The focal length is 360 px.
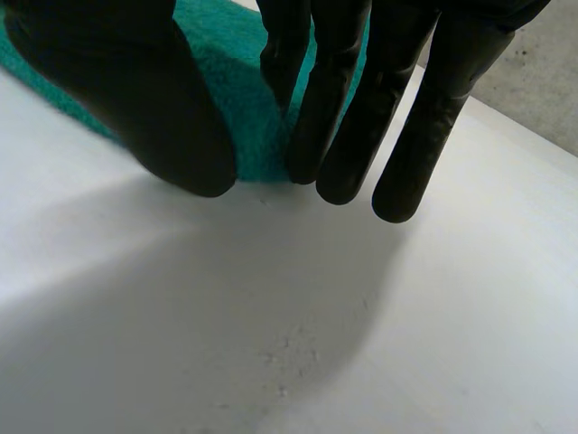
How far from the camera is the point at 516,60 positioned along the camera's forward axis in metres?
0.491

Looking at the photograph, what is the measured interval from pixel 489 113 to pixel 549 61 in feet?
0.312

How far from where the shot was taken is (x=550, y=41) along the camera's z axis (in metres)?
0.464

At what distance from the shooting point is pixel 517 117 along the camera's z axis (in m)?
0.511

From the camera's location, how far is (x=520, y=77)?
19.44 inches

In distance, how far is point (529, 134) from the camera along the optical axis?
1.559 feet

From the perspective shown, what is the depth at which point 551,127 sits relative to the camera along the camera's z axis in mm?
493

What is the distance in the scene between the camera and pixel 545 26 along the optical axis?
0.462 metres

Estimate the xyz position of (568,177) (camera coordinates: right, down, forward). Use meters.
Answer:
(0.331, -0.043, 0.412)

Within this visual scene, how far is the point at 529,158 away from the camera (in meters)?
0.418

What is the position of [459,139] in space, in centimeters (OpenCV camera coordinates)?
(19.6, -8.4, 39.9)

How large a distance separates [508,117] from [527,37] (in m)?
0.106

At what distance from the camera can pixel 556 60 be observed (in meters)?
0.466

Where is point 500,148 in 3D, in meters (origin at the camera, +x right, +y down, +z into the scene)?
(0.252, -0.077, 0.414)
